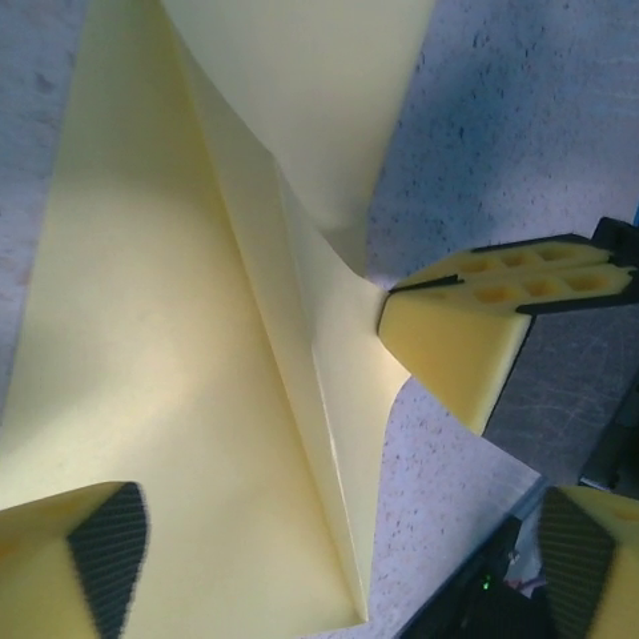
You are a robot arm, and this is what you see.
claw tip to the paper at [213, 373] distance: 2.3 inches
